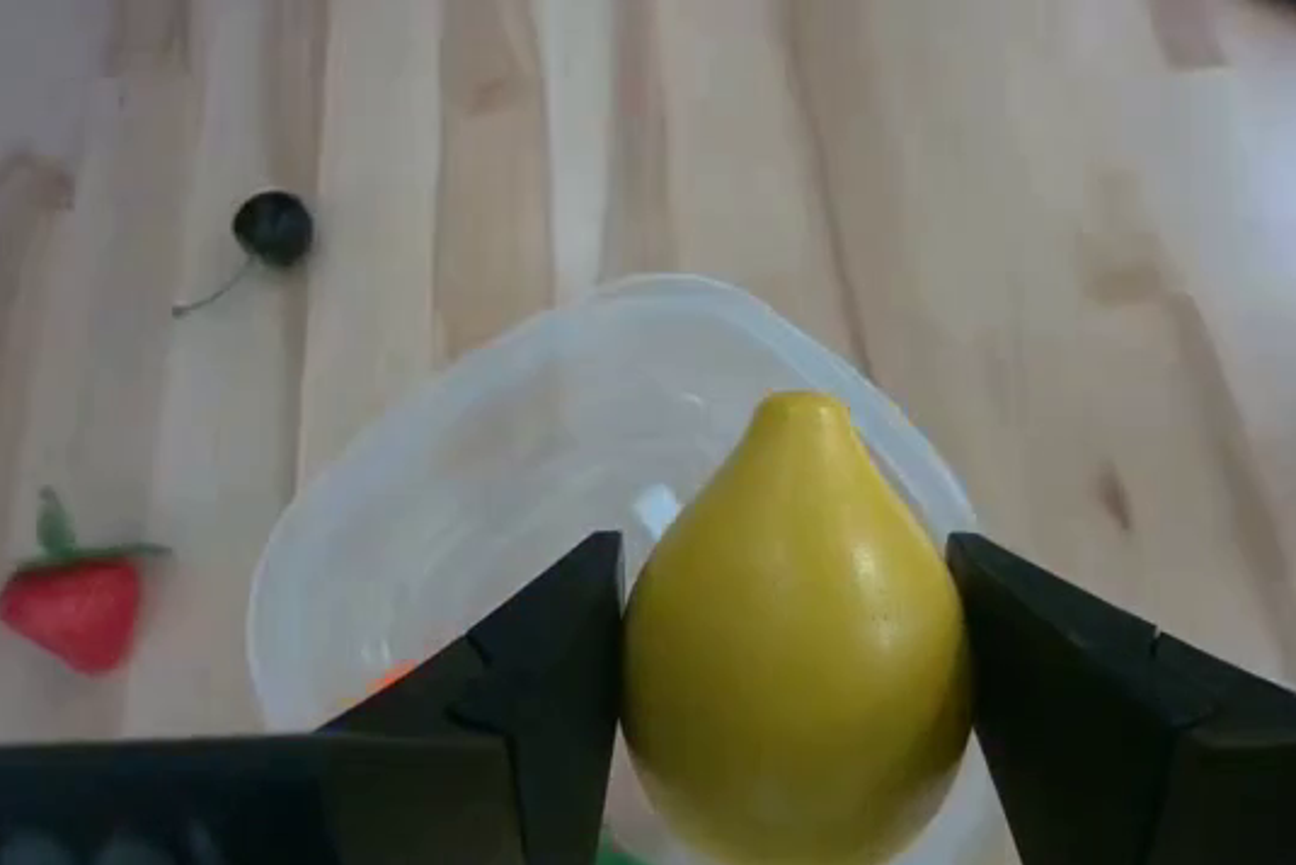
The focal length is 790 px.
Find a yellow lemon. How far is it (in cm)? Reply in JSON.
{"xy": [795, 718], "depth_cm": 8.3}
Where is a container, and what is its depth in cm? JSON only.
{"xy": [558, 444], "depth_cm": 25.1}
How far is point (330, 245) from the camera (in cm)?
28.2
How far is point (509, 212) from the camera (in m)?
0.286
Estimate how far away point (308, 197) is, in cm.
28.9
